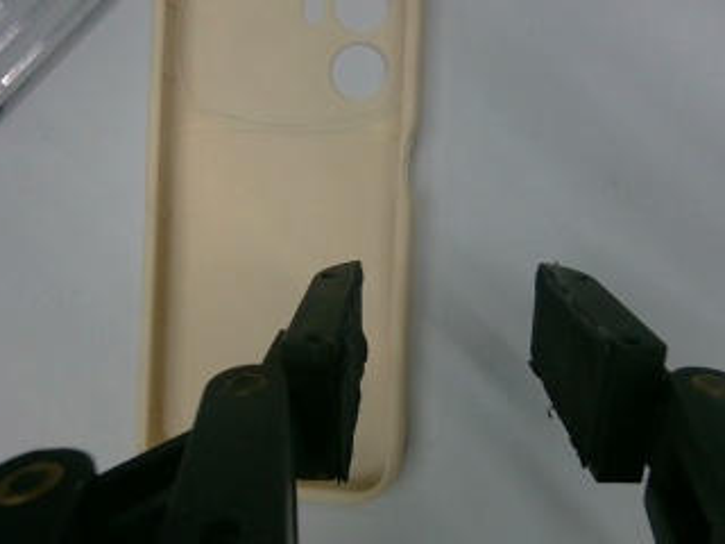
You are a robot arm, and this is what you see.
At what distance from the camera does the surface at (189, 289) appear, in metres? 0.164
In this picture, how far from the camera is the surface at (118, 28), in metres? 0.168
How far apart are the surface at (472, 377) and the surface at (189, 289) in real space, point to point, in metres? 0.094
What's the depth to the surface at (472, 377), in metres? 0.147
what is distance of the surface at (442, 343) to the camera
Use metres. 0.148
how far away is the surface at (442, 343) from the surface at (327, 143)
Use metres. 0.071
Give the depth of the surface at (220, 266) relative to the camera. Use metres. 0.162
